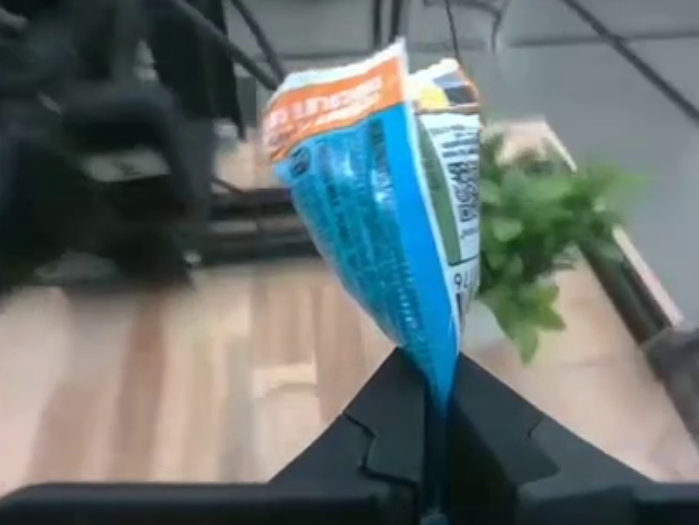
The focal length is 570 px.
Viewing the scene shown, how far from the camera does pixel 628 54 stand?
8.965 ft

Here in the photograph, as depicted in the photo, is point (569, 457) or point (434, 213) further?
point (434, 213)

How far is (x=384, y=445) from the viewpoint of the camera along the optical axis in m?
0.066

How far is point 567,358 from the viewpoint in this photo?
0.382m

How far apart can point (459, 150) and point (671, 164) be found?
7.644 ft

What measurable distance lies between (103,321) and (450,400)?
0.395m

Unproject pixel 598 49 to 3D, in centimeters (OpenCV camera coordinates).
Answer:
(123.7, -105.4, 275.5)

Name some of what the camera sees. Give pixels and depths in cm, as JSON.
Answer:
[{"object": "blue-and-white granola bar", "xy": [386, 213], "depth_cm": 8.8}]

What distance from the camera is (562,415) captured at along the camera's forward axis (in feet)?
1.146

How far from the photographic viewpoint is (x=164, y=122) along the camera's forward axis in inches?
8.60

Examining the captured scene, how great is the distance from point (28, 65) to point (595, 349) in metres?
0.362

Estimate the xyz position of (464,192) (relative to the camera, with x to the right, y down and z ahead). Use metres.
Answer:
(0.019, -0.012, 0.094)

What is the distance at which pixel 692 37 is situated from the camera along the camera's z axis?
287.9cm

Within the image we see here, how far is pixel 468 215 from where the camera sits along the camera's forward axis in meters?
0.095

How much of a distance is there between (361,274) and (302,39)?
9.869 feet

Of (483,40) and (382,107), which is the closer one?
(382,107)

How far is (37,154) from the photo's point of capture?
0.201 metres

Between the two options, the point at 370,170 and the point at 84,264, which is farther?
the point at 84,264
